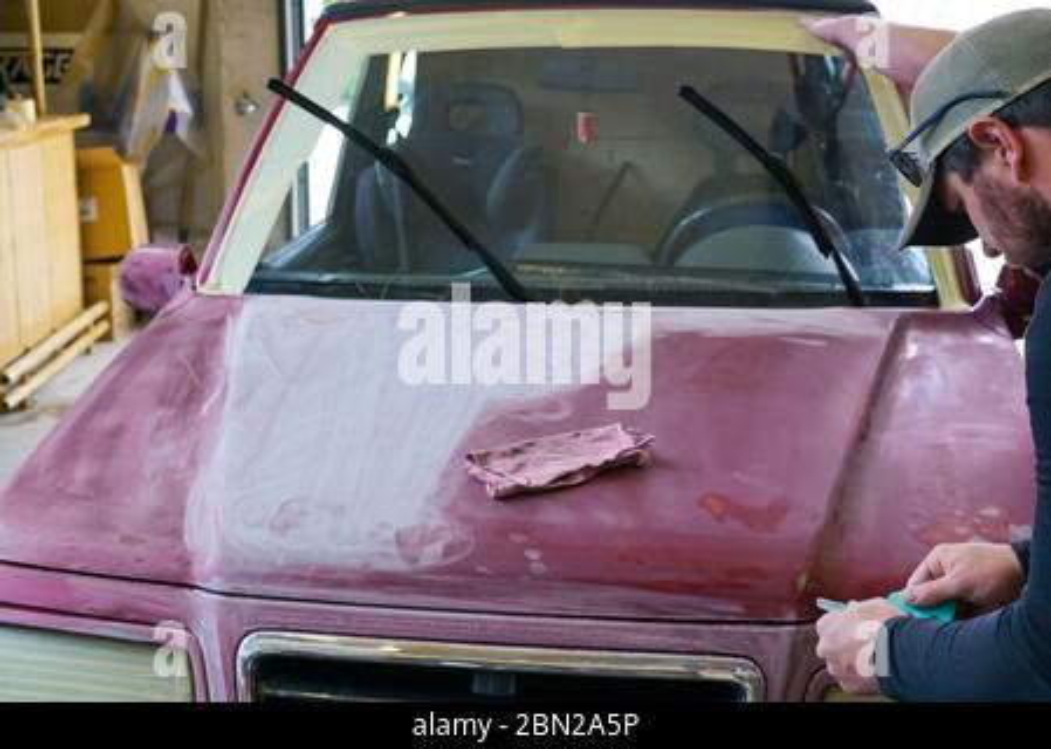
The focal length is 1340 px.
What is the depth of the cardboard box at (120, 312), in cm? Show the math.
Opposite edges: (97, 262), (118, 340)
True size ≈ 40.1 cm
Apparent size = √((118 - 97)² + (340 - 262)²) = 81 px
Distance from the camera = focal length × true size / apparent size = 1340 × 40.1 / 81 = 663.4 cm
